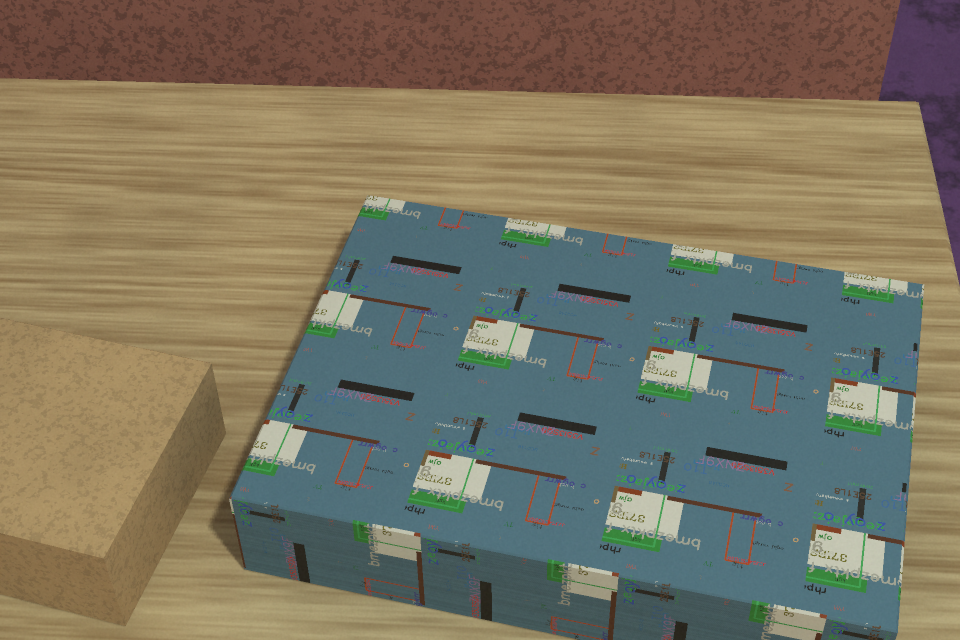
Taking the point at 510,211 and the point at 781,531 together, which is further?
the point at 510,211

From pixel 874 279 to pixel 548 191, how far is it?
153 mm

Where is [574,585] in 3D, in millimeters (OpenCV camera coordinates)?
(29, 82, 473)

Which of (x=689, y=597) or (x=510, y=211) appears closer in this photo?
(x=689, y=597)

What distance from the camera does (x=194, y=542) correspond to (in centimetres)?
52.3

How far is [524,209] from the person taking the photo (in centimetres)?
63.8

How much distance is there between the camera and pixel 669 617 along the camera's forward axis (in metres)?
0.472

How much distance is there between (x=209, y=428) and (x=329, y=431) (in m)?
0.057

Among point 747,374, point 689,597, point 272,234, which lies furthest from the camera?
point 272,234

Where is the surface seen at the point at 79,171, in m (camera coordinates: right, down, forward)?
(-0.172, -0.064, 0.659)

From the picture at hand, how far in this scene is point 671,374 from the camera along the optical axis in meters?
0.519

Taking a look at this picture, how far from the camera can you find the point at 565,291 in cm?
54.7

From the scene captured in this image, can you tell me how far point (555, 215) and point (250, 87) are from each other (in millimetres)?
162

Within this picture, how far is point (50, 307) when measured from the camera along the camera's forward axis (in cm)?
60.2

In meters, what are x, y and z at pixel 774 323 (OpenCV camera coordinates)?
(0.103, 0.001, 0.535)

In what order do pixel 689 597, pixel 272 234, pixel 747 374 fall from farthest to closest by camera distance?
pixel 272 234 → pixel 747 374 → pixel 689 597

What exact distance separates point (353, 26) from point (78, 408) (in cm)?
35.5

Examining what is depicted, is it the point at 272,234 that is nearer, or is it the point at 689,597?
the point at 689,597

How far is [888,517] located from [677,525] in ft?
0.215

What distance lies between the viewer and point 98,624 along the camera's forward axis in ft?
1.644

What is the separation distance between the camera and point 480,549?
472 millimetres

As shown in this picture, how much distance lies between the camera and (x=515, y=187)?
64.8 centimetres

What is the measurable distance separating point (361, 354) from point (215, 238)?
12.9 cm
